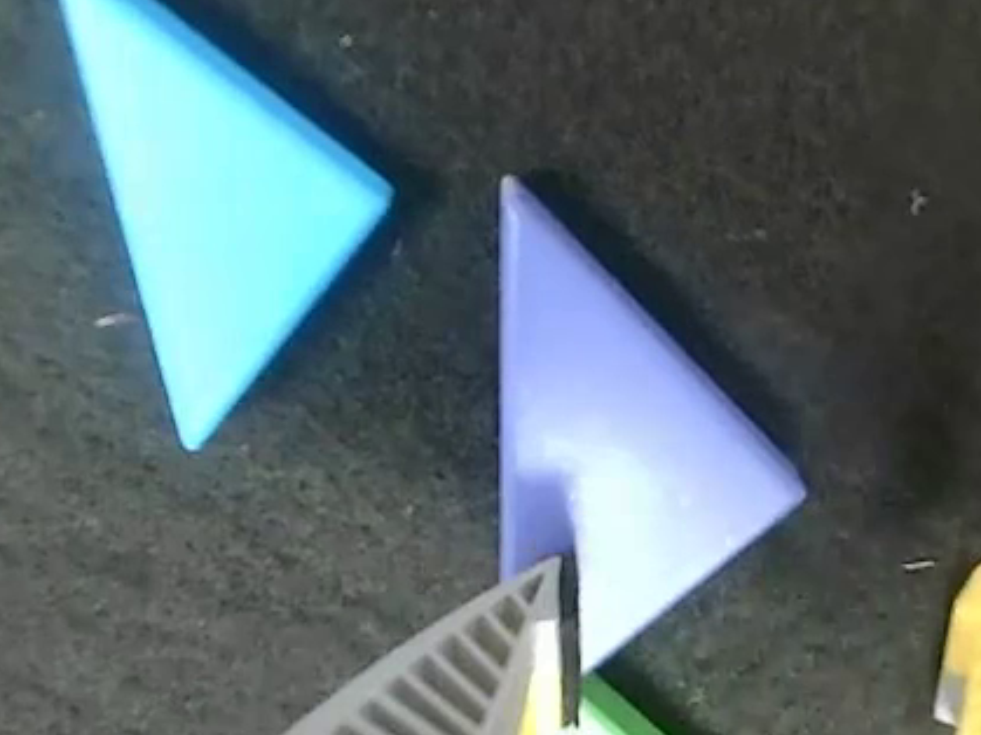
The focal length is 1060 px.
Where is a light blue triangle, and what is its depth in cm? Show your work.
Position in the image: (214, 181)
Edge pixels: (114, 200), (333, 139)
Span in pixels = √((333 − 114)² + (200 − 139)²) = 227 px
Real span ≈ 2.0 cm
Depth = focal length × real span ÷ span in pixels = 1060 × 2.0 ÷ 227 = 9.3 cm
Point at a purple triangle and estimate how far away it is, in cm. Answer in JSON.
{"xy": [614, 455], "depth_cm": 11.2}
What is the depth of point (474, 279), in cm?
11.0
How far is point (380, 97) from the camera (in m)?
0.10
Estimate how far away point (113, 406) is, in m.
0.11
